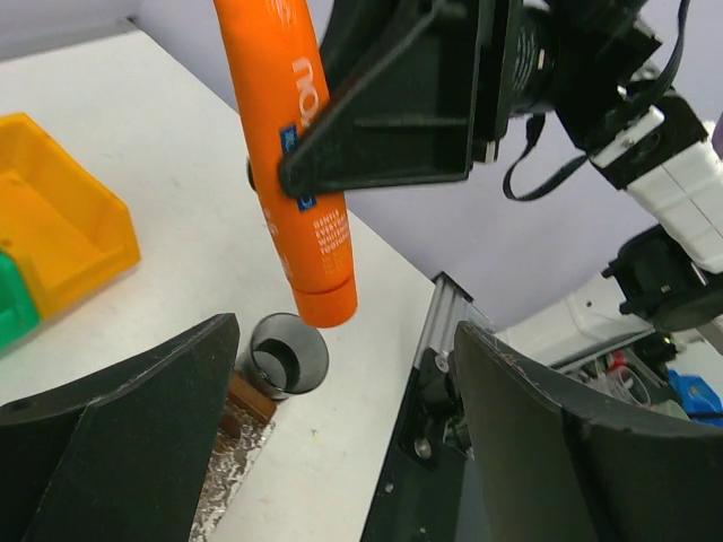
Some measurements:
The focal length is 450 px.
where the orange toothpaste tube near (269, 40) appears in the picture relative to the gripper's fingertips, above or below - Above
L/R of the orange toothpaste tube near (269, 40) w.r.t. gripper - Left
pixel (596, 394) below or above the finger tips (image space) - Below
